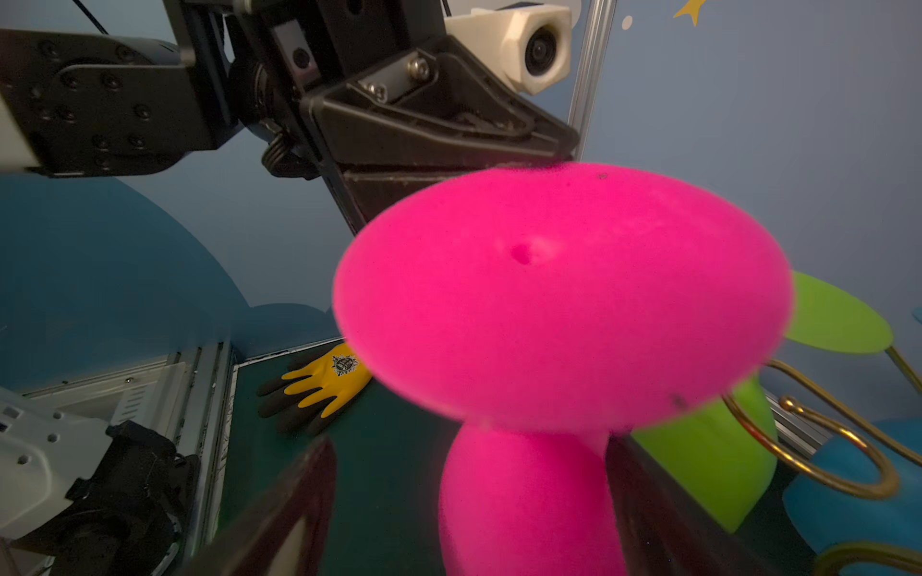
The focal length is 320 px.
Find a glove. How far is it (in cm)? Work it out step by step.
Pixel: (315, 389)
Edge pixels: (301, 368), (329, 422)
Apparent size = √((329 - 301)² + (422 - 368)²) = 61 px
Physical size ≈ 9.4 cm
Depth = focal length · physical size / apparent size = 320 · 9.4 / 61 = 49.3 cm
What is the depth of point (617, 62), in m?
0.643
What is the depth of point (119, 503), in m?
0.286
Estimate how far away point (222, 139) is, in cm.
17.4
